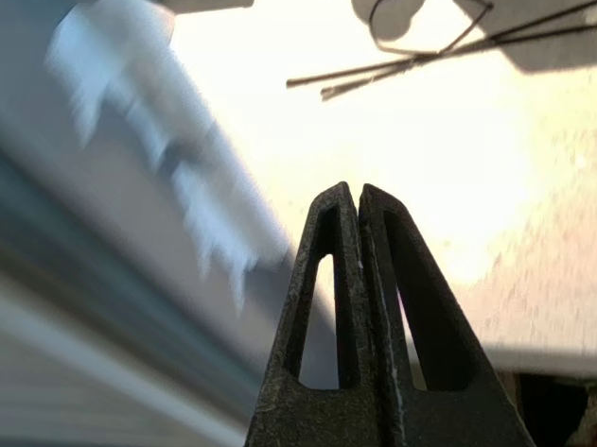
Point to a sunlit white counter, then give the depth in inches. It may not be in the frame, in which case answer 'none'. -> (501,193), 17.1 inches
